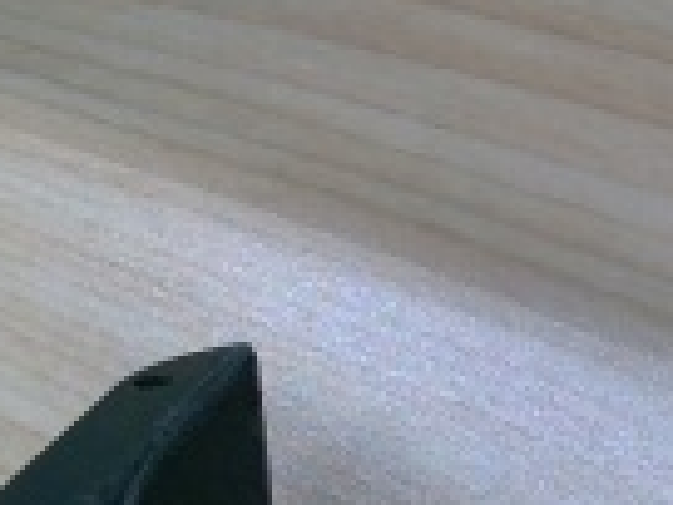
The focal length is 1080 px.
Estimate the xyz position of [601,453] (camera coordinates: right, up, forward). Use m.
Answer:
(0.026, -0.020, 0.105)

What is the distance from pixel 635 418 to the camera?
0.347 feet

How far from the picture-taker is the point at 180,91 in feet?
0.466

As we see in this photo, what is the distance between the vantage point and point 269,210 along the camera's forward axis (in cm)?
13.0

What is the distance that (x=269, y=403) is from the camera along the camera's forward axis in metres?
0.116

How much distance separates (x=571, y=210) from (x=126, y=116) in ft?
0.183

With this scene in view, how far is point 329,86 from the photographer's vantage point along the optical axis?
0.139m

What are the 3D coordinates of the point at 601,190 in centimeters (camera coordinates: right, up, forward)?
(3.0, 0.7, 12.3)

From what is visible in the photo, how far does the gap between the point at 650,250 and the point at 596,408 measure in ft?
0.068

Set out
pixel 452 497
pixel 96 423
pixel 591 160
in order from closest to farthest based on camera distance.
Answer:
pixel 96 423, pixel 452 497, pixel 591 160

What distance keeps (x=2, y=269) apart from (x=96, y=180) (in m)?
0.015

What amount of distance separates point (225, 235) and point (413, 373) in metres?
0.029

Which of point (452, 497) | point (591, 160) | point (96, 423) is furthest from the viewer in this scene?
point (591, 160)

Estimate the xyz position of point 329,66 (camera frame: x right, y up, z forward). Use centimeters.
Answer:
(0.0, 2.3, 14.1)

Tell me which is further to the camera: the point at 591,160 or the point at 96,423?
the point at 591,160

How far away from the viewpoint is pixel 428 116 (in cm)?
13.3

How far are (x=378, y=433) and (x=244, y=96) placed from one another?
0.050m

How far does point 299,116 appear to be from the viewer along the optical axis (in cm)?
13.7

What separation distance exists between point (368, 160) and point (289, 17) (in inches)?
1.03

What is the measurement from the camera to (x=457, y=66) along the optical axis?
5.40 inches

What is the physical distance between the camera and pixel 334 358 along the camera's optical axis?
0.383 ft

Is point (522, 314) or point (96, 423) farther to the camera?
point (522, 314)
